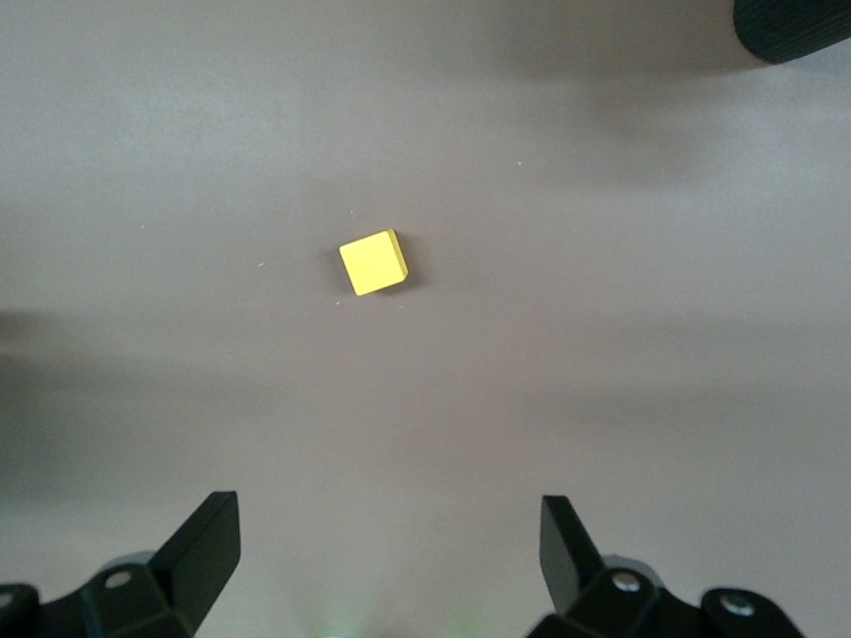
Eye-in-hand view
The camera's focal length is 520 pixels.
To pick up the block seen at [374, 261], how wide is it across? 5.4 cm
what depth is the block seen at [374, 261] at 47.7 cm
